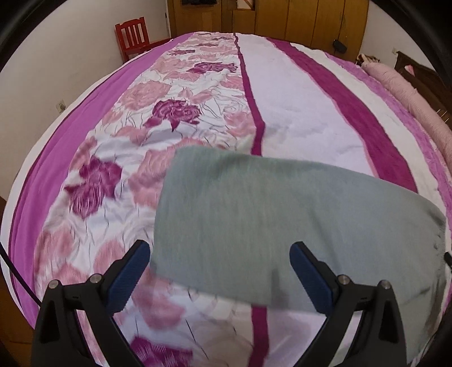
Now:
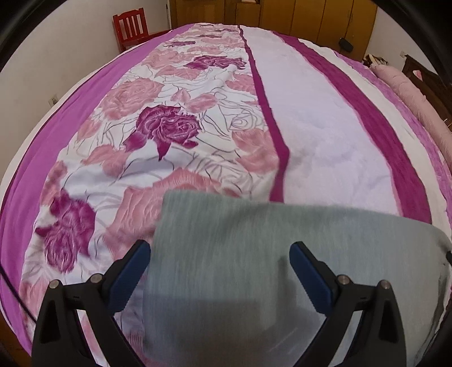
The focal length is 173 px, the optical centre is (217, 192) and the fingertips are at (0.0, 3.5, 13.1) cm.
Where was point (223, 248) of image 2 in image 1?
[216, 182]
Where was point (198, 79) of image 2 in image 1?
[199, 81]
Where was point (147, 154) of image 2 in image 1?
[163, 127]
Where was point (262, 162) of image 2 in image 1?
[244, 131]
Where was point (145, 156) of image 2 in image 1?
[161, 128]
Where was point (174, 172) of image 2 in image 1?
[182, 140]
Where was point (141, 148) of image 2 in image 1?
[158, 125]
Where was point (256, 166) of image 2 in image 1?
[240, 134]
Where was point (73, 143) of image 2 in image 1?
[100, 127]
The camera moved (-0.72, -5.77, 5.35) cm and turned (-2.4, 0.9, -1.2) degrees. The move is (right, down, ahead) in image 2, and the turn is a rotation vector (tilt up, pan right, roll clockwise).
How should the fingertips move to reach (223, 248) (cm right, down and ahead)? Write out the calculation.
Same point in image 1: (216, 182)
Lens distortion: small
Corrected for the turn = (216, 182) rotated by (2.4, -0.9, 1.2) degrees = (214, 175)
Shift in y = 175 − 248 = -73 px
Pixels from centre = 175 − 192 = -17 px
Depth = (focal length × move down − pixels from centre × move ahead) / shift = (173 × (-5.77) − (-17) × 5.35) / (-73) = (-998.21 − (-90.95)) / (-73) = -907.26 / (-73) = 12.4 cm
Right of the camera ≈ 0.4 cm
Down from the camera ≈ 4.2 cm
From the fingertips = (right, down, depth) − fingertips = (0.4, 4.2, 12.4) − (0.0, 3.5, 13.1) = (0.4, 0.7, -0.7) cm
Would the fingertips close on that exact spot? yes
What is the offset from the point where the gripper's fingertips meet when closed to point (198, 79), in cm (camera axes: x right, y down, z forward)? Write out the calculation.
Same point in image 1: (199, 81)
Lens distortion: too large to triangulate
Depth by eye ≈ 22.9 cm
Right of the camera ≈ -3.0 cm
Down from the camera ≈ -17.7 cm
From the fingertips = (right, down, depth) − fingertips = (-3.0, -17.7, 22.9) − (0.0, 3.5, 13.1) = (-3.0, -21.2, 9.8) cm
Would the fingertips close on that exact spot? no
